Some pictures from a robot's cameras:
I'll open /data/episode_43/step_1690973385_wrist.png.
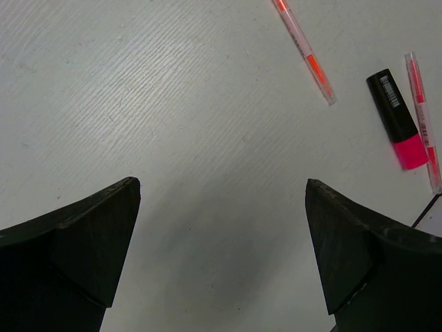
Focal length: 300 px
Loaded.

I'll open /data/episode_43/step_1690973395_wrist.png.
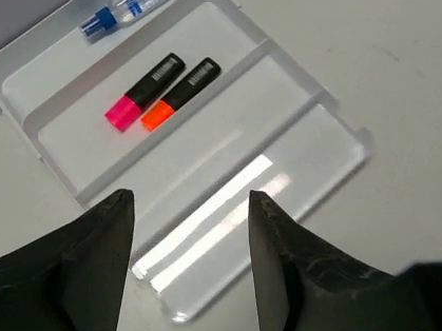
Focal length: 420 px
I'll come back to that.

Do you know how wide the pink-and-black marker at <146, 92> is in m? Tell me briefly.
0.028 meters or so.
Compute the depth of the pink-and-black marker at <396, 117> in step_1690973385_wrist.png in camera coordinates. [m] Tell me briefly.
0.299 meters from the camera.
